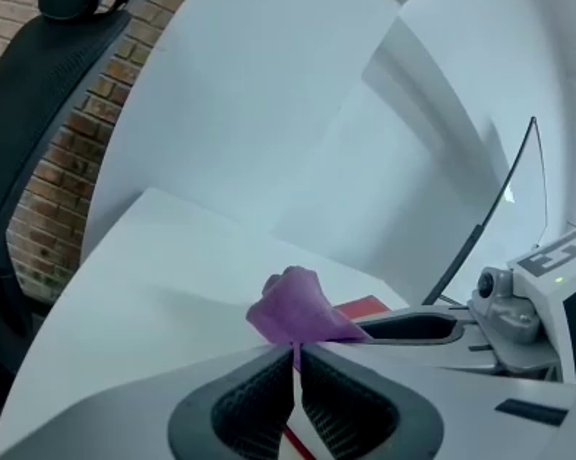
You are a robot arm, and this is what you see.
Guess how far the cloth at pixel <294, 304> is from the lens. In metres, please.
Looks like 0.143 m.
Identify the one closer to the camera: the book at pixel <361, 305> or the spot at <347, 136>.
The book at pixel <361, 305> is nearer the lens.
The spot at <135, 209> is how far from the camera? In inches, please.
I'd estimate 11.7 in.
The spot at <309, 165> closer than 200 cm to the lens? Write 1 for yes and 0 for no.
1
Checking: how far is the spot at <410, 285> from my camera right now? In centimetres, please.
Roughly 116.5 cm.
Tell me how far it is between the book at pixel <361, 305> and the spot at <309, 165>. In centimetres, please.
I get 51.0 cm.
